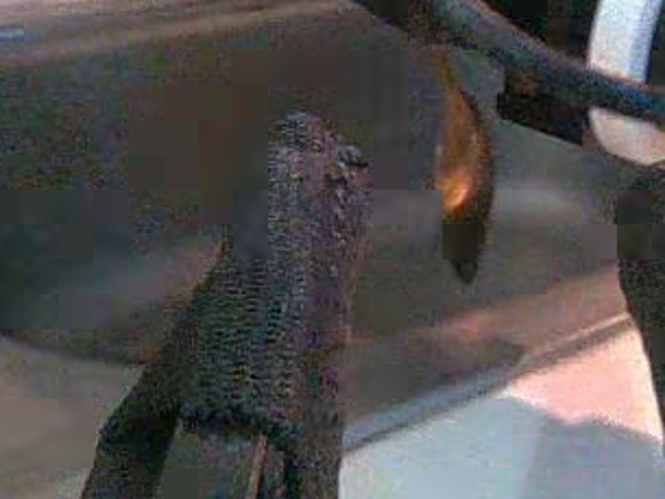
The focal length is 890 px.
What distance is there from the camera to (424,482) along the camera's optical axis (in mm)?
199

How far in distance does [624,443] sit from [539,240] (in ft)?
1.45

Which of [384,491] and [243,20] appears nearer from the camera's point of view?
[384,491]

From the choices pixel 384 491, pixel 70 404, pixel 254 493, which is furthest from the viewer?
pixel 70 404

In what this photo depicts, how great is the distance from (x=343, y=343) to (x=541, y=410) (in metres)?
0.14

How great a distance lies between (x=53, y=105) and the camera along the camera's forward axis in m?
0.51

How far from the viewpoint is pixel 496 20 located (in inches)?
5.02

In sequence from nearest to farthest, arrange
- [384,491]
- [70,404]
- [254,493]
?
[254,493] → [384,491] → [70,404]

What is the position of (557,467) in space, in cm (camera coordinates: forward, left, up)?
(19.9, -5.1, -4.9)

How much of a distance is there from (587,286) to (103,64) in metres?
0.36

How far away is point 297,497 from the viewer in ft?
0.22

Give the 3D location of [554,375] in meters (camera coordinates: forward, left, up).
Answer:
(0.223, -0.057, -0.032)

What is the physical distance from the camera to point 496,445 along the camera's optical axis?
0.677ft

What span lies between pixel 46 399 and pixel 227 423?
0.585ft

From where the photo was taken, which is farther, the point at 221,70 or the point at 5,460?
the point at 221,70

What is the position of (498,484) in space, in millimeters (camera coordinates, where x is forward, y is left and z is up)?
(197, -37, -51)

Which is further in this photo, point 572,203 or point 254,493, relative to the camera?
point 572,203

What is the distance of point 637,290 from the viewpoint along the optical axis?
0.10 meters

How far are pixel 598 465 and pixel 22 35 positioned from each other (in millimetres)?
428

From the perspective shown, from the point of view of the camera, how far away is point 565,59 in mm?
127

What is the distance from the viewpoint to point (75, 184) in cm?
53.3

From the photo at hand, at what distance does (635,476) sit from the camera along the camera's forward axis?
0.641 feet
